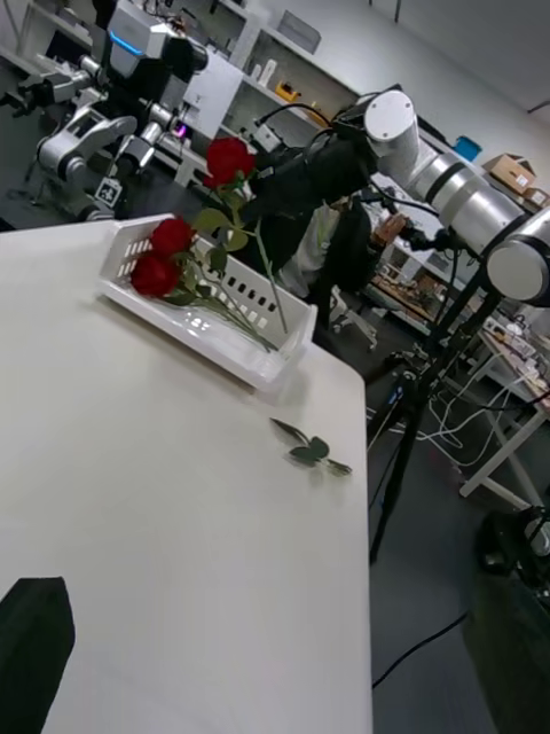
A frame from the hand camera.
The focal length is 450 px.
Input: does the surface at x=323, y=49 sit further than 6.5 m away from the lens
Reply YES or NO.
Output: NO
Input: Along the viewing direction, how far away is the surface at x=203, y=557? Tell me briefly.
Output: Roughly 0.44 m from the viewpoint.
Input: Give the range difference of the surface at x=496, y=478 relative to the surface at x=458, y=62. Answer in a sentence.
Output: Depth difference is -1.48 m.
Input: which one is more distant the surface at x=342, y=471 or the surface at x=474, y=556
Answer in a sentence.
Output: That would be the surface at x=474, y=556.
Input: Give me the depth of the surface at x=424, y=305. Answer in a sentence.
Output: The depth is 3.08 m.
